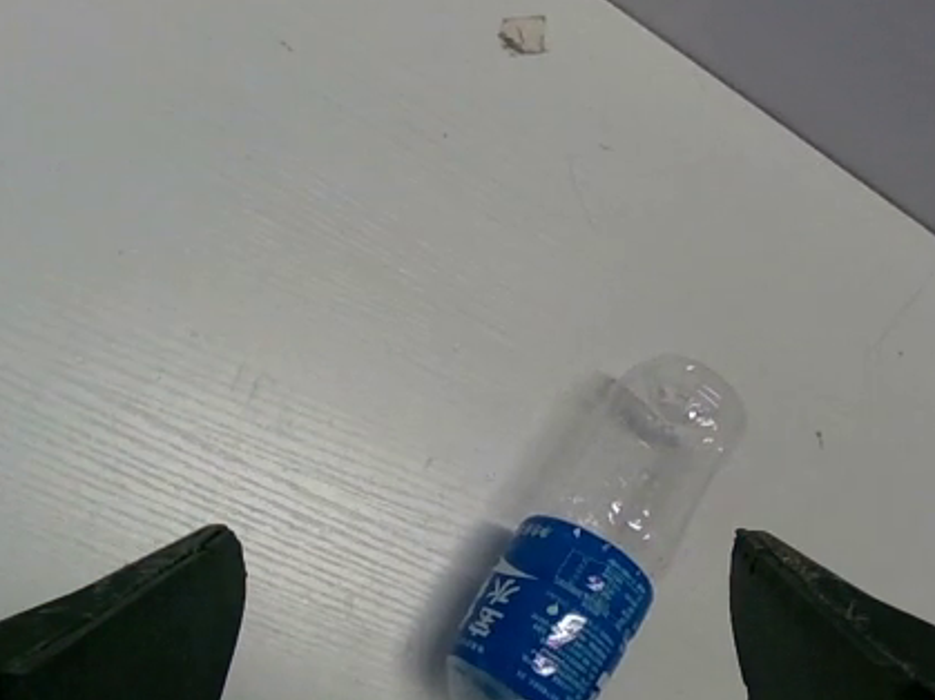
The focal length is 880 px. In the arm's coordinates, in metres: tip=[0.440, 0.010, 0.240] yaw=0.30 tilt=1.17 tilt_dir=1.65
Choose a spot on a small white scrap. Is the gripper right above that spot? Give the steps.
Small white scrap: pixel (523, 34)
Spot straight below the gripper: (243, 607)
Offset right in the picture ≈ 0.115 m
Offset up in the picture ≈ 0.289 m
Picture right, in the arm's axes = (cos(yaw), sin(yaw)) = (cos(0.30), sin(0.30)) = (0.955, 0.296)
Picture up, in the arm's axes = (-sin(yaw), cos(yaw)) = (-0.296, 0.955)
Move = offset right · picture right + offset up · picture up = 0.115 · (0.955, 0.296) + 0.289 · (-0.296, 0.955) = (0.024, 0.310) m
New position = tip + move = (0.440, 0.010) + (0.024, 0.310) = (0.464, 0.320) m
Length of the move = √(0.024² + 0.310²) = 0.311 m
Lined up (within 0.02 m)? 0.311 ≥ 0.02, so no
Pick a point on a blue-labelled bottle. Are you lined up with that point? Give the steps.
Blue-labelled bottle: pixel (558, 609)
Spot straight below the gripper: (243, 607)
Offset right in the picture ≈ 0.107 m
Offset up in the picture ≈ -0.001 m
Picture right, in the arm's axes = (cos(yaw), sin(yaw)) = (cos(0.30), sin(0.30)) = (0.955, 0.296)
Picture up, in the arm's axes = (-sin(yaw), cos(yaw)) = (-0.296, 0.955)
Move = offset right · picture right + offset up · picture up = 0.107 · (0.955, 0.296) + (-0.001) · (-0.296, 0.955) = (0.102, 0.031) m
New position = tip + move = (0.440, 0.010) + (0.102, 0.031) = (0.542, 0.041) m
Length of the move = √(0.102² + 0.031²) = 0.107 m
Lined up (within 0.02 m)? 0.107 ≥ 0.02, so no
